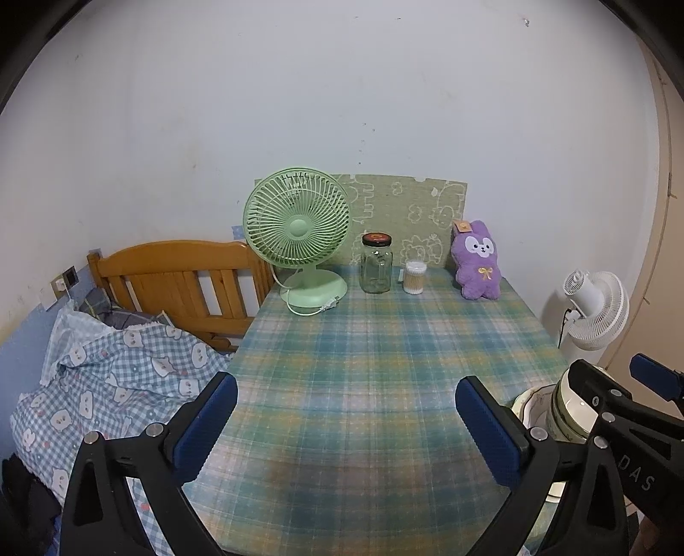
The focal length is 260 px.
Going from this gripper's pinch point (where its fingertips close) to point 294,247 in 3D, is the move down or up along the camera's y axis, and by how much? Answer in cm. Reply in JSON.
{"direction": "up", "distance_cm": 13.3}

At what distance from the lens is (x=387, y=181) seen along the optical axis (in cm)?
65.0

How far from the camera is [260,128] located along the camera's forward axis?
57.7 cm

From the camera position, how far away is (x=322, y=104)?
0.543 m

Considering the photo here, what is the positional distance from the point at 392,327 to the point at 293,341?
0.208 meters

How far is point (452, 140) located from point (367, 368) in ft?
2.005

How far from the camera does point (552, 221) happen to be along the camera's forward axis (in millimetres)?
646

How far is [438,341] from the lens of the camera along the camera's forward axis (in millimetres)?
510

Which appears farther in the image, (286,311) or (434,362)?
(286,311)

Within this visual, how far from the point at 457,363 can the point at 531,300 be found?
613 mm

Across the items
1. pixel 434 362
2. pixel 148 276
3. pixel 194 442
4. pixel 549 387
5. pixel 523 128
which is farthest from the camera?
pixel 148 276

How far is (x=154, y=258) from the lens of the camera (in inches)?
30.19

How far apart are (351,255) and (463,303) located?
0.348 meters

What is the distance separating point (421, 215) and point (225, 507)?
776 mm

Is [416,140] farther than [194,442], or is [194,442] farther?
[416,140]

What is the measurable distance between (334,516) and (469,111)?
88.7 cm

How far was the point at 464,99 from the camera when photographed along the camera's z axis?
0.500 m

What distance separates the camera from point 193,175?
64.3 cm

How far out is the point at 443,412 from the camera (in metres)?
0.364

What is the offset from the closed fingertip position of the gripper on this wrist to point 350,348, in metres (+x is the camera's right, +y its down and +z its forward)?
(0.011, 0.063, 0.371)

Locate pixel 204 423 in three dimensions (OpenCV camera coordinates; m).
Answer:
(-0.048, 0.043, 0.074)

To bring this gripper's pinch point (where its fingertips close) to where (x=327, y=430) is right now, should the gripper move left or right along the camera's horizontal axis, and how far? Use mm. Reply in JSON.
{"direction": "left", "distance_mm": 25}

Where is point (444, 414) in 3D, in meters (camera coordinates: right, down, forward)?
(0.155, 0.182, 0.361)

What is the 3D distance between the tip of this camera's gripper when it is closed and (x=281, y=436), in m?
0.281

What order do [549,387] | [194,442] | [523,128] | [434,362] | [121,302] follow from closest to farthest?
[194,442], [549,387], [434,362], [523,128], [121,302]

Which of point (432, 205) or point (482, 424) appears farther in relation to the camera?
point (432, 205)

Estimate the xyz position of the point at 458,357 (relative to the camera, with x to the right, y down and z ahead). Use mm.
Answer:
(218, 115, 465)
